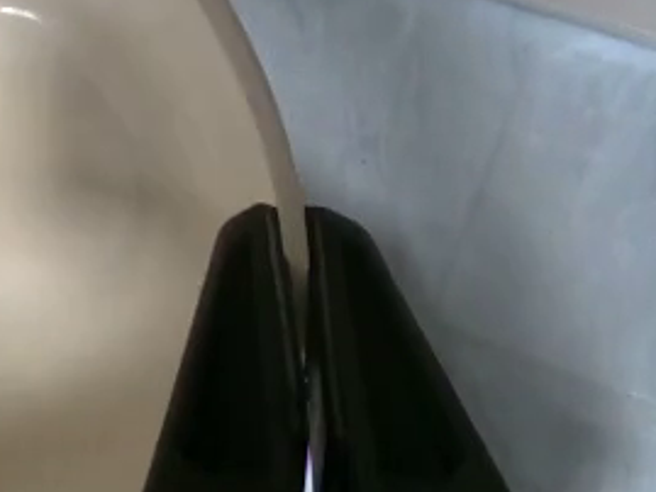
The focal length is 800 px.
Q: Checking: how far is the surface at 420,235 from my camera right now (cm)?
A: Maybe 68.9 cm.
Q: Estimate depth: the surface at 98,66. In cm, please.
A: The camera is 14.9 cm from the surface at 98,66.
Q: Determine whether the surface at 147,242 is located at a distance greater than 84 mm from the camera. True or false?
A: True
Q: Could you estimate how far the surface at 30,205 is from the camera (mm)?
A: Close to 161 mm.
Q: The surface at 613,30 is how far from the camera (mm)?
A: Looks like 554 mm.
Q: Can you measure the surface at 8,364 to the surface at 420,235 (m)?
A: 0.547 m or so.
